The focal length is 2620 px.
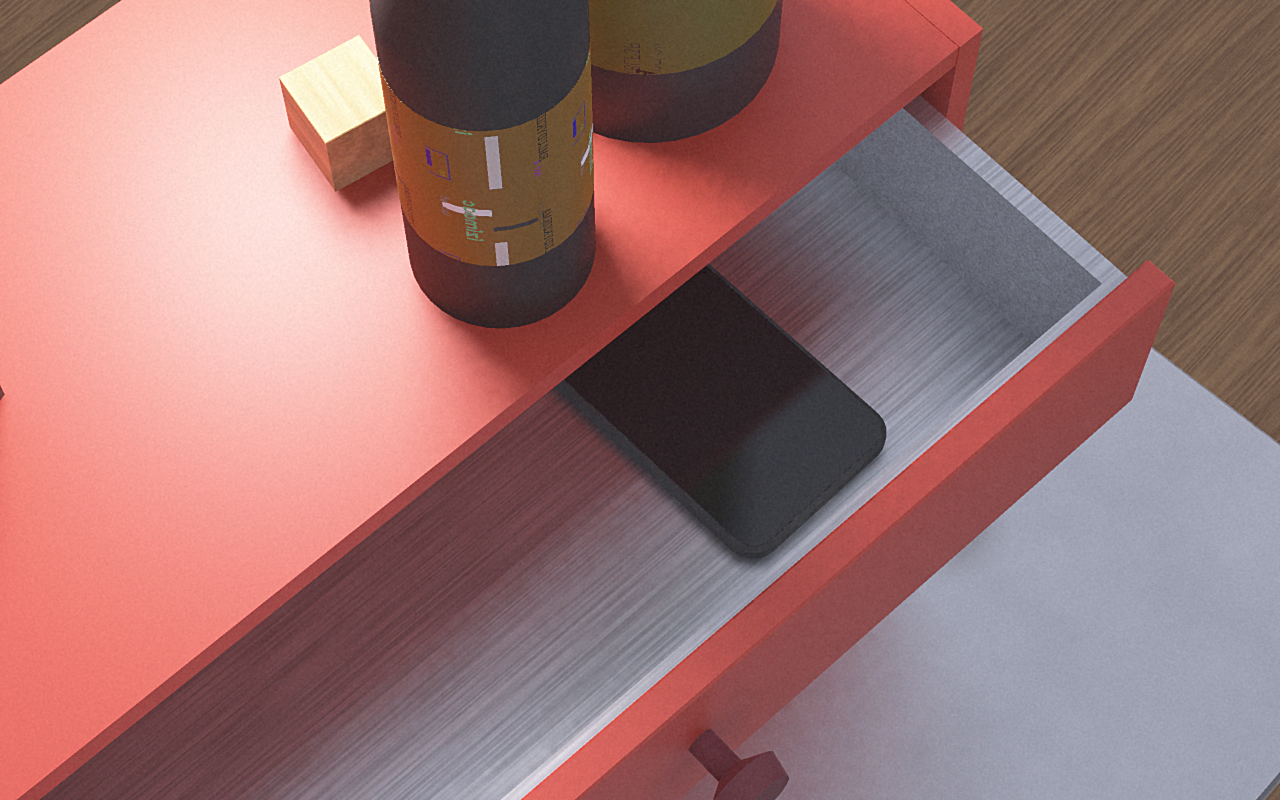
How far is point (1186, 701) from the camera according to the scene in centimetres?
120.6

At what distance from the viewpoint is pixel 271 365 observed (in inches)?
32.26

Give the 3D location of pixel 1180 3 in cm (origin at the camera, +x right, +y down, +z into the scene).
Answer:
(50.1, -36.7, 242.6)

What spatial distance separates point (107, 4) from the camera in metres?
2.425

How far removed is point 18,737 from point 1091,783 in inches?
22.78

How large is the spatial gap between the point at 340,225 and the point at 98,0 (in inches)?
65.59

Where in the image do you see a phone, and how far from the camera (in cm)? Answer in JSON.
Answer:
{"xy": [728, 413], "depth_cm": 91.1}

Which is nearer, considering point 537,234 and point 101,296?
point 537,234

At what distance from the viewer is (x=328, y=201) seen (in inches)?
33.32

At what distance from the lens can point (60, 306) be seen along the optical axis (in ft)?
2.719

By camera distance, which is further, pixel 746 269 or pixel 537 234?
pixel 746 269

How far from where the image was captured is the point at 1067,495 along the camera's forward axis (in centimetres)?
125.3

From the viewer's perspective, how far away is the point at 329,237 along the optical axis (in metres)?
0.840

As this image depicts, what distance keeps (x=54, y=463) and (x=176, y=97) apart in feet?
0.447

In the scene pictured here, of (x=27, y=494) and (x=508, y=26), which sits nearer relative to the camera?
(x=508, y=26)

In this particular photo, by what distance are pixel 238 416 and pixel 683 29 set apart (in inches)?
7.16

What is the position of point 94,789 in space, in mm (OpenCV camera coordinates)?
(-179, 128, 859)

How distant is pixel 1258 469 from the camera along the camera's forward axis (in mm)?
1259
